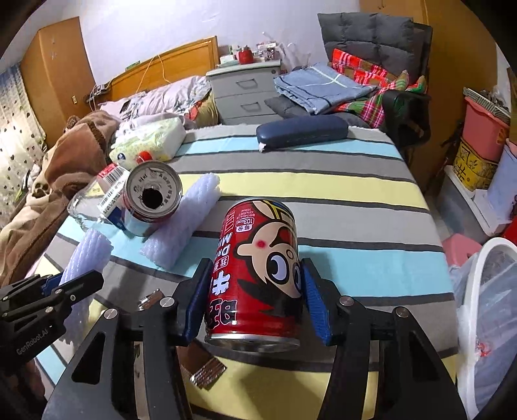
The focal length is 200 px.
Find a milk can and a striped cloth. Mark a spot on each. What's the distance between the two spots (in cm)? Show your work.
Milk can: pixel (258, 275), depth ≈ 8.5 cm
Striped cloth: pixel (323, 181), depth ≈ 21.4 cm
Gap across the image ≈ 10.0 cm
Depth gap = 21.4 - 8.5 = 12.9 cm
Distance = √(gap across the image² + depth gap²) = √(10.0² + 12.9²) = 16.3 cm
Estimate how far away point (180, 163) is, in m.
0.293
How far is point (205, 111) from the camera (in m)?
0.926
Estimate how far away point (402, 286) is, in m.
0.117
